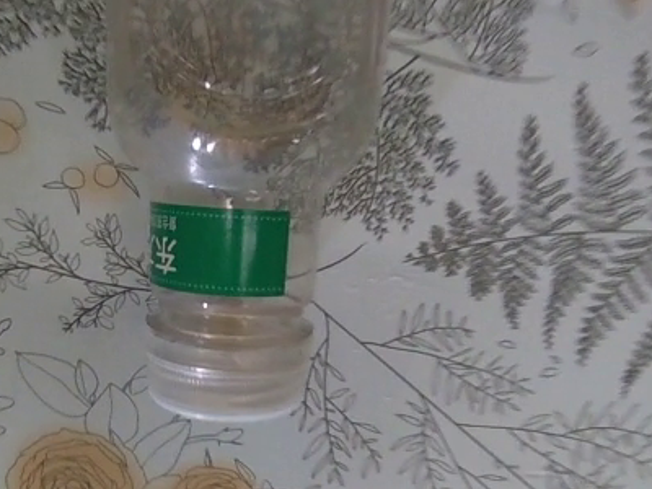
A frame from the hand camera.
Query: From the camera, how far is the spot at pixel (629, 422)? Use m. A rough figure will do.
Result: About 0.21 m
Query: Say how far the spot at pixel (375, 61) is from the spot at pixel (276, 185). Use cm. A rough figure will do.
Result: About 6 cm
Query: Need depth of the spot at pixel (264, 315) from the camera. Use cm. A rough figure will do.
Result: About 14 cm
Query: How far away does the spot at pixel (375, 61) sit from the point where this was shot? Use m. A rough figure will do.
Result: About 0.18 m
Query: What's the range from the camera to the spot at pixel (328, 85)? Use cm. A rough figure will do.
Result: About 16 cm
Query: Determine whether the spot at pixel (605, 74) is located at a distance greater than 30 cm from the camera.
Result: No
